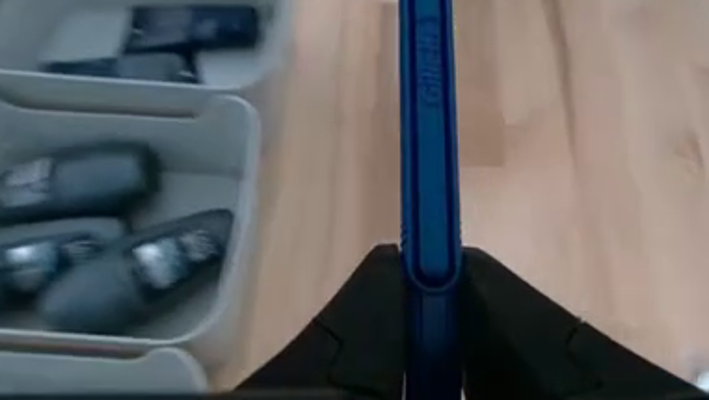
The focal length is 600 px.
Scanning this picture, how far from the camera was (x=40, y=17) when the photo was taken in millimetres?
430

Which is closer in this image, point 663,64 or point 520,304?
point 520,304

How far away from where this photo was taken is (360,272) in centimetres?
9.4

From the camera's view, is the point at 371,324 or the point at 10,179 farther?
the point at 10,179

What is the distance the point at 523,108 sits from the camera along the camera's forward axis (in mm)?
428

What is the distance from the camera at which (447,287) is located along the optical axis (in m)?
0.093

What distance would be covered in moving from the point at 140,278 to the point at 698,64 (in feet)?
1.396

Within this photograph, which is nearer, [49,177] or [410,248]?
[410,248]

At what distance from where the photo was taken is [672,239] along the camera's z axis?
37.9 centimetres

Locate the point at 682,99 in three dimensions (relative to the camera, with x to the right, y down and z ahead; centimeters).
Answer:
(24.3, -7.4, 43.3)

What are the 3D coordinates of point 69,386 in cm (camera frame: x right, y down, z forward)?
(-14.5, 9.5, 31.5)

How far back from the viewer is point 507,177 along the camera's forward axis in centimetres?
40.0

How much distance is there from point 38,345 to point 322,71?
0.260m

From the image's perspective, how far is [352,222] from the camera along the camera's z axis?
1.258ft

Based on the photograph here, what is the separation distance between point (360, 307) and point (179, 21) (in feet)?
1.338

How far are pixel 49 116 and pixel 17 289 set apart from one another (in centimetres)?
10.1

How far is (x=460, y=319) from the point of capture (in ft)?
0.301
